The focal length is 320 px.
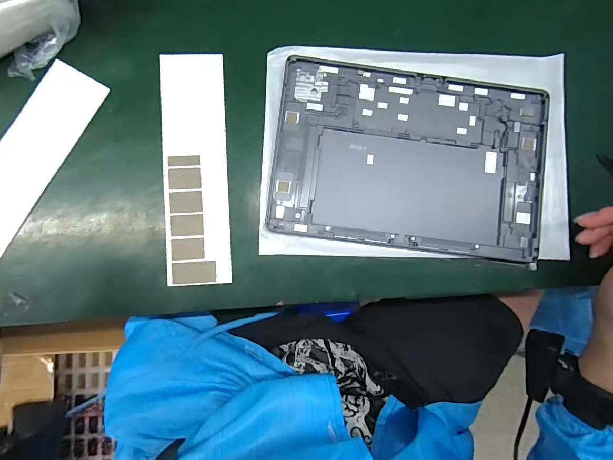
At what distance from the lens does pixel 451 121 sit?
311 mm

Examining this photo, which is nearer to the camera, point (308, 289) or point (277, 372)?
point (308, 289)

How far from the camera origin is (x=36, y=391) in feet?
2.342

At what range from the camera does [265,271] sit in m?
0.298

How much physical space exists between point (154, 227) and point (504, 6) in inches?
17.09

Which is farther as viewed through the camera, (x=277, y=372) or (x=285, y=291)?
(x=277, y=372)

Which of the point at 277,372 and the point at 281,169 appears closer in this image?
the point at 281,169

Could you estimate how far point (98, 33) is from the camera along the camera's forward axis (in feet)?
0.994

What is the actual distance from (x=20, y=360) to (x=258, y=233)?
792 millimetres

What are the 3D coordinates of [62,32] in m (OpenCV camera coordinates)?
(-0.209, -0.169, 0.273)

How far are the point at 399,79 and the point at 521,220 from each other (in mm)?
180

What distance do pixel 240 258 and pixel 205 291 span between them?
4.4cm

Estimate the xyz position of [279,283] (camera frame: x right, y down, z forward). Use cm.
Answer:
(-2.6, 5.0, 29.9)

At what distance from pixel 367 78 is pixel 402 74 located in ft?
0.114

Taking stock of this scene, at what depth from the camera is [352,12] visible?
1.079 ft

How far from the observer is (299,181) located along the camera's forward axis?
299 mm

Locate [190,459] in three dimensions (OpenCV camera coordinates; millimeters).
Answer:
(-88, 174, 241)

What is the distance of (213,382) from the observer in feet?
1.140

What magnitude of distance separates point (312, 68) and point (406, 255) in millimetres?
199

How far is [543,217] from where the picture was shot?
0.303m

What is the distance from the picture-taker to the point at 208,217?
0.296 meters
